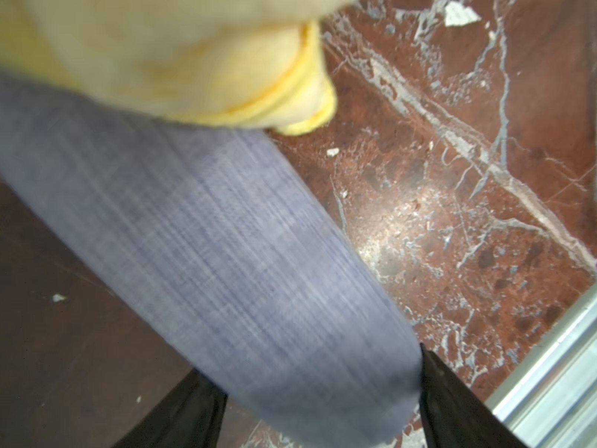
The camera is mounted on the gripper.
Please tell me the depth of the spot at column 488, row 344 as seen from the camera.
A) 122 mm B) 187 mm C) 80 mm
A
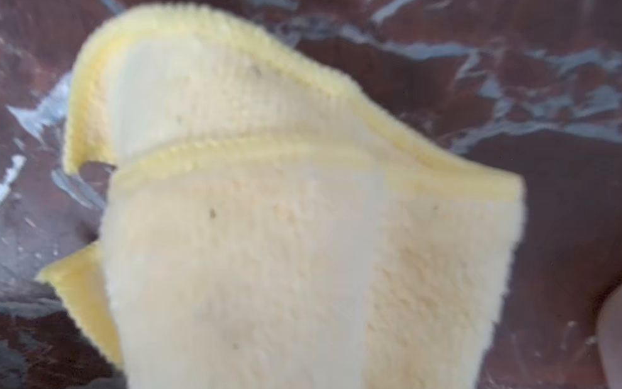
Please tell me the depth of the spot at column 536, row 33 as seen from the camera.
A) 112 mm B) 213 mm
A
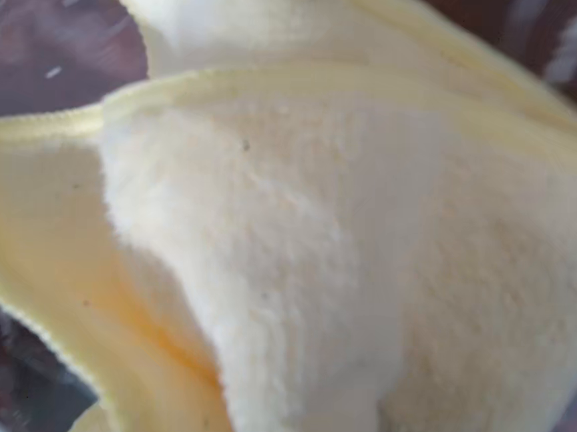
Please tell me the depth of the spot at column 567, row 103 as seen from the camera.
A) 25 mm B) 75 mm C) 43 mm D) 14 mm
B
